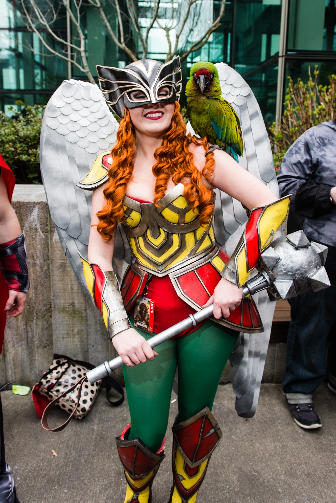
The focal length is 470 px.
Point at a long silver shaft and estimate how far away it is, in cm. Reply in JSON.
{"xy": [178, 327], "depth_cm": 149.0}
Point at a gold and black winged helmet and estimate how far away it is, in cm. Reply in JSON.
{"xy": [140, 83], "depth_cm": 148.1}
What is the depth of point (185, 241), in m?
1.589
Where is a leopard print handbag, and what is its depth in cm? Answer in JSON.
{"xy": [64, 381], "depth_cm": 249.4}
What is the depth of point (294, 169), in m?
2.300
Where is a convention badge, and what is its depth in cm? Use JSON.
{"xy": [144, 314], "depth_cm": 161.9}
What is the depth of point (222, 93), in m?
1.886
